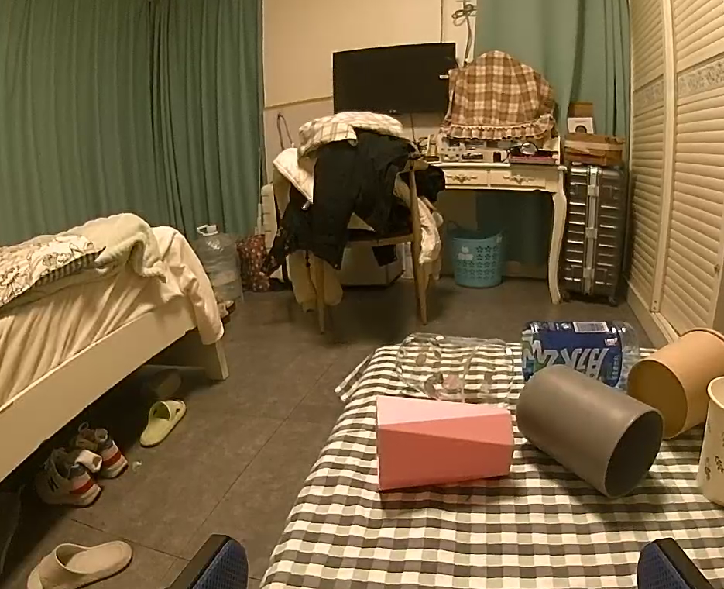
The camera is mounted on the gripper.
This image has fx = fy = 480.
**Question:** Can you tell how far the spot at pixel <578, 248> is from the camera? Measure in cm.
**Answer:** 222.1 cm.

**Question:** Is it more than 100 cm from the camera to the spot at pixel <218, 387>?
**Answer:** Yep.

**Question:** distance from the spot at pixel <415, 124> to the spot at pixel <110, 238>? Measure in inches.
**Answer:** 77.6 in.

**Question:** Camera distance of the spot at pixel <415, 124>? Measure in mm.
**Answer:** 2722 mm.

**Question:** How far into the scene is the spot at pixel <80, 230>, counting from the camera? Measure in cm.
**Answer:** 138.8 cm.

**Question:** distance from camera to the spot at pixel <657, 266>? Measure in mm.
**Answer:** 1776 mm.

